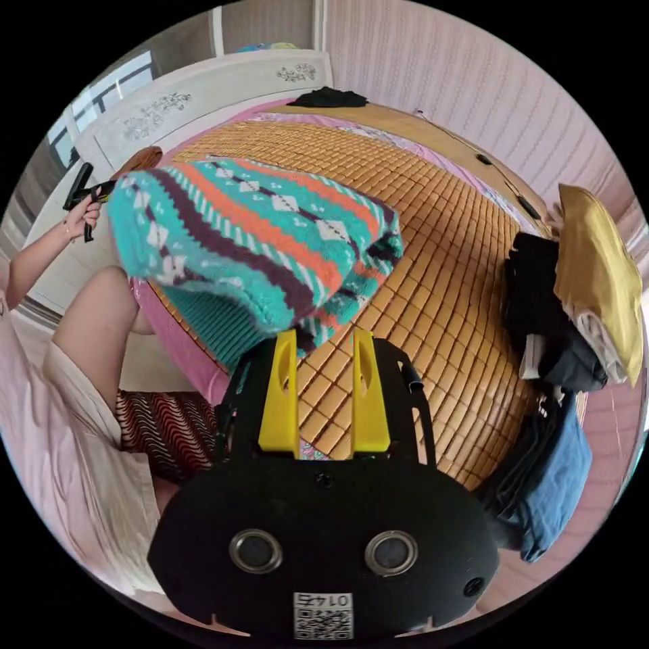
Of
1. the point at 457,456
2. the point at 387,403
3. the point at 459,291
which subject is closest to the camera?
the point at 387,403

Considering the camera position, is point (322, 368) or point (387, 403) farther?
point (322, 368)

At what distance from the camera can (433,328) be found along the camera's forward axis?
27.9 centimetres

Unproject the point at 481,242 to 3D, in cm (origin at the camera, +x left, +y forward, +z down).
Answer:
(-40.0, 35.3, -22.2)

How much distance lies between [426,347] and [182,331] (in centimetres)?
40.6

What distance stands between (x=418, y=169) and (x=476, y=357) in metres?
0.605

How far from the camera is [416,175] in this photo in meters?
0.427

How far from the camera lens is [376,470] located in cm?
4.6

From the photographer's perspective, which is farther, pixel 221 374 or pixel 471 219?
pixel 471 219

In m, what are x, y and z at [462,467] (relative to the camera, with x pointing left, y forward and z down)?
(-0.227, 0.211, 0.226)

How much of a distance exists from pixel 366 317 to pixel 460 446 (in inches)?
10.39

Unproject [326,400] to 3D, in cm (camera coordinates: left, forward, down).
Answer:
(-0.4, 24.9, 9.7)

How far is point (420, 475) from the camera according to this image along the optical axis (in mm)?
43

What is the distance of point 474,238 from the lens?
0.357 metres

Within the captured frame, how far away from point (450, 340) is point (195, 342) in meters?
0.419

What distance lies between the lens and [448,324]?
28.4 cm

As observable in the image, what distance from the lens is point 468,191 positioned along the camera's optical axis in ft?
1.432

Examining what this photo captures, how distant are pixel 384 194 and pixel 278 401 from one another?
0.502 metres

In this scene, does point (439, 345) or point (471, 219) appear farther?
point (471, 219)

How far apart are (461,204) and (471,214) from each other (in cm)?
4.2

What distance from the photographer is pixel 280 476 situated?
44 millimetres

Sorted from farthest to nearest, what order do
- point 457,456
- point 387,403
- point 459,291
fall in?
1. point 459,291
2. point 457,456
3. point 387,403

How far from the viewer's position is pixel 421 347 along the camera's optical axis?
27.1cm
